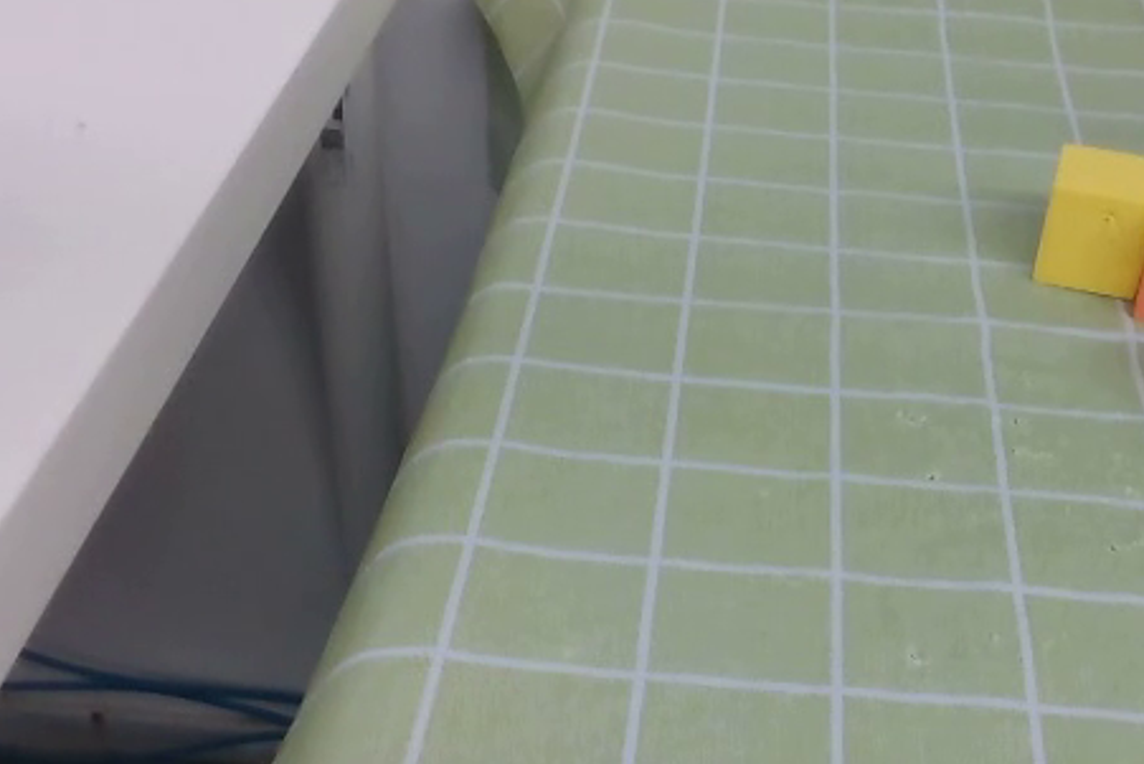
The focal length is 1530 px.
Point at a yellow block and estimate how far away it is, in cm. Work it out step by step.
Pixel: (1109, 194)
Opposite edges: (1084, 289), (1117, 154)
Size in pixels = sqrt((1117 - 1084)^2 + (289 - 154)^2) = 139 px
True size ≈ 4.7 cm
Depth = focal length * true size / size in pixels = 1530 * 4.7 / 139 = 51.7 cm
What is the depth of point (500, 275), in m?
0.507
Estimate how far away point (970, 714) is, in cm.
37.1
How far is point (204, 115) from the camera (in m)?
0.528
